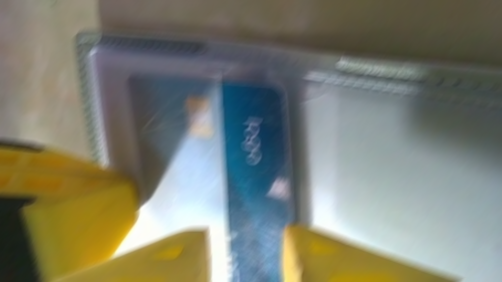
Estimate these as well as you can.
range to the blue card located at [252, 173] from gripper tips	0.8 in
